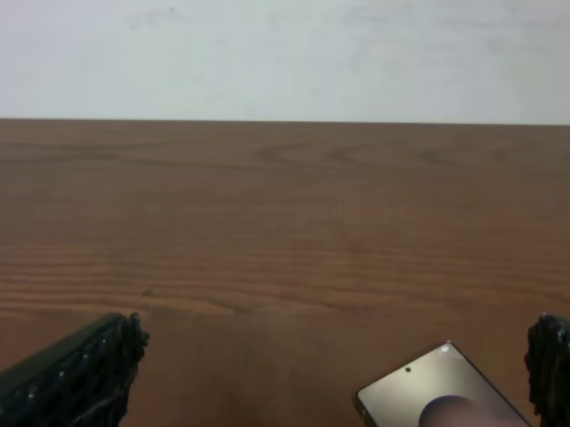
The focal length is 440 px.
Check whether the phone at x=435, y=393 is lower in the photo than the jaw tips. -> yep
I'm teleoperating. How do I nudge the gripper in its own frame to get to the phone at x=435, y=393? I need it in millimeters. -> 59 to the right, 150 down, 105 forward
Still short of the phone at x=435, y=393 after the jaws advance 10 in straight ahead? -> nope
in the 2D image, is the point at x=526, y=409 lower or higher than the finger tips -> lower
